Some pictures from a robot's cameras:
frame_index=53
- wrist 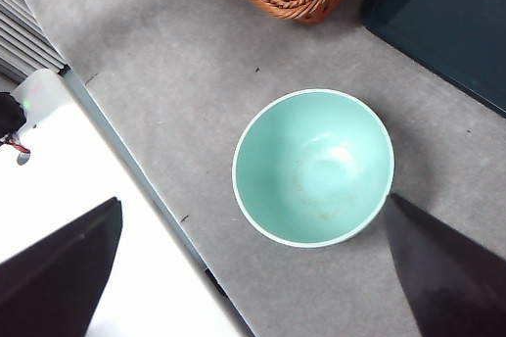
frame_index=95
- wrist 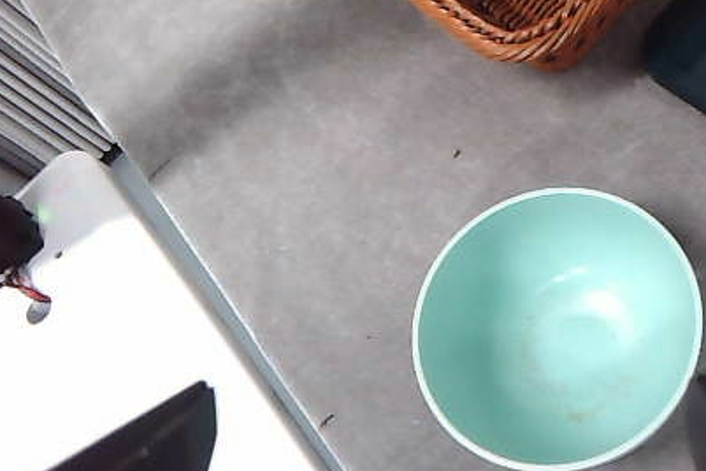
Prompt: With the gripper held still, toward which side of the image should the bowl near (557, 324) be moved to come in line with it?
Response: Left

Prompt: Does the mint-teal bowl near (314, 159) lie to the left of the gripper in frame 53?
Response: No

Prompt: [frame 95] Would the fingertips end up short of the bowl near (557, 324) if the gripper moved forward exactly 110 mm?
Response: Yes

